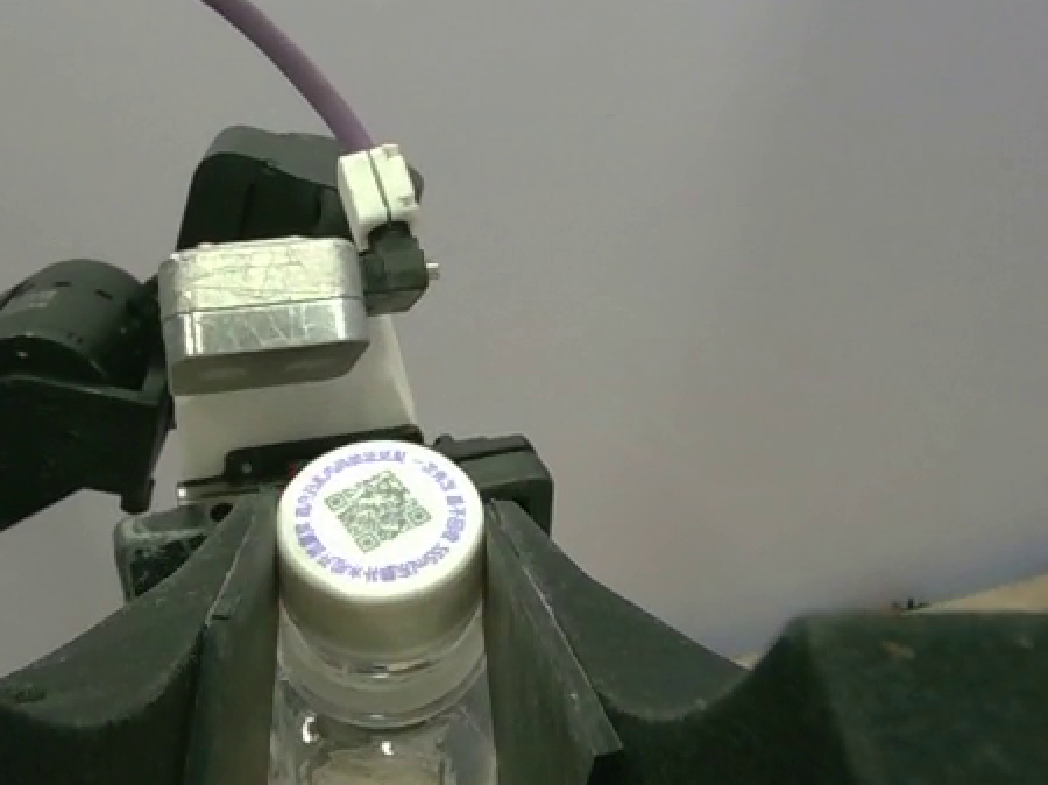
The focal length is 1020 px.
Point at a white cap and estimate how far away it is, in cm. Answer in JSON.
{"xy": [378, 506], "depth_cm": 12.3}
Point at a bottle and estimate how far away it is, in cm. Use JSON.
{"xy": [385, 699], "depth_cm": 12.1}
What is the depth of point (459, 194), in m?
0.66
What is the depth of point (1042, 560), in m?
0.82
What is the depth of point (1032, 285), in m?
0.73
